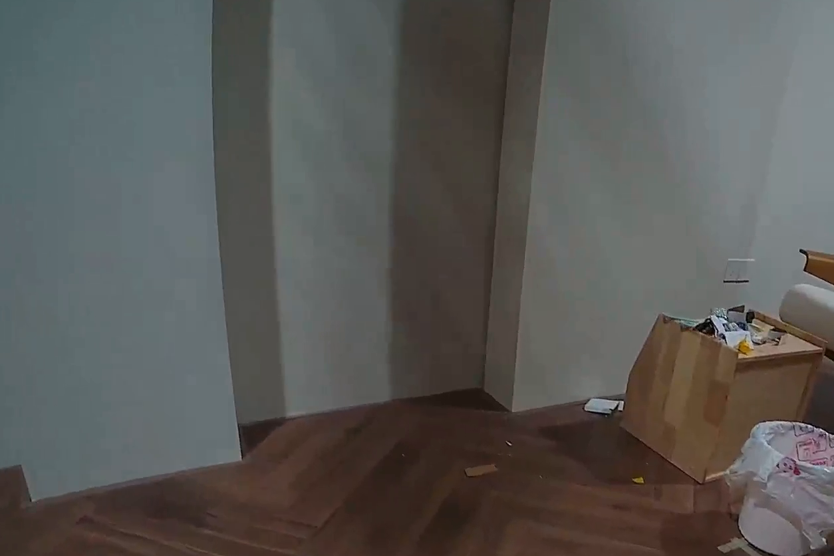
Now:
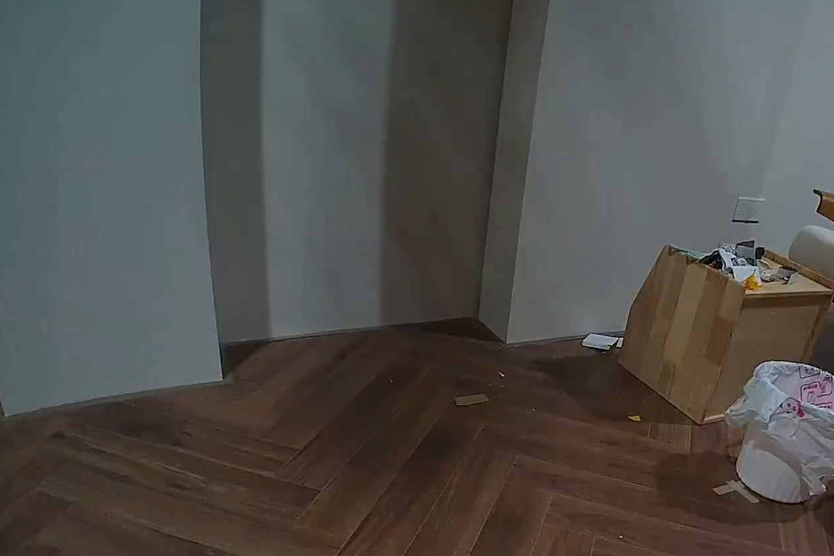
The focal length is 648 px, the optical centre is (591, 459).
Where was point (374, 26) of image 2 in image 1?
[376, 121]
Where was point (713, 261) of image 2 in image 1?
[706, 328]
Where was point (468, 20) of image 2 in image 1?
[464, 111]
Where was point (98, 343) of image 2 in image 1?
[121, 429]
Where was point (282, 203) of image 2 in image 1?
[295, 290]
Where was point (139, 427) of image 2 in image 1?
[163, 509]
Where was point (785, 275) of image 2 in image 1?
[776, 336]
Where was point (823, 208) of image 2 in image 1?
[810, 266]
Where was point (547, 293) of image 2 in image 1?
[549, 361]
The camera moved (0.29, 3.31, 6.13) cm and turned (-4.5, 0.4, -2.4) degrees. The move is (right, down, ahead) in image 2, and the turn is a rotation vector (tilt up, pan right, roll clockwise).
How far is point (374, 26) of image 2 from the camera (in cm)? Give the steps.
Match in image 1: (376, 121)
Lens distortion: too large to triangulate
Estimated depth ≈ 144.4 cm
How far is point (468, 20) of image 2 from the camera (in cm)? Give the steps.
Match in image 1: (464, 111)
Lens distortion: too large to triangulate
Estimated depth ≈ 156.3 cm
